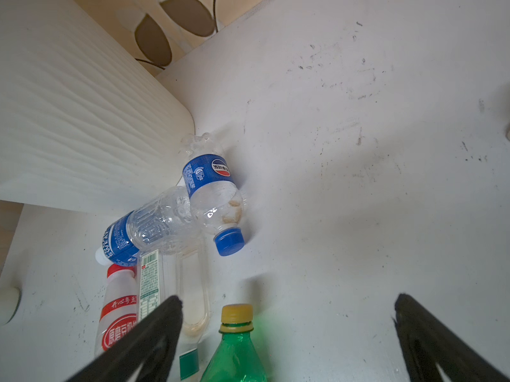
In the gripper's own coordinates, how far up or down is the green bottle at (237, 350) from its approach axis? It's 117 millimeters down.
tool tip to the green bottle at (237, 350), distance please Distance is 134 millimeters.
